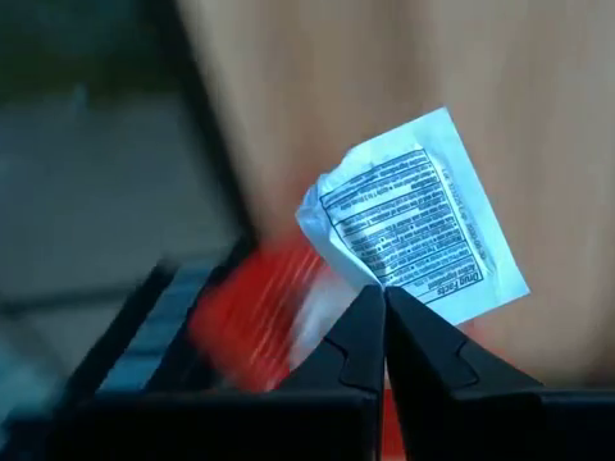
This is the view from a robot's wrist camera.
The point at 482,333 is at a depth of 241 mm.
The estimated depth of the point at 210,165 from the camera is 211 mm.
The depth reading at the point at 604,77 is 162 mm.
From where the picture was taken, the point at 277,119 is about 194 mm away.
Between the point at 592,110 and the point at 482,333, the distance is 137 mm.
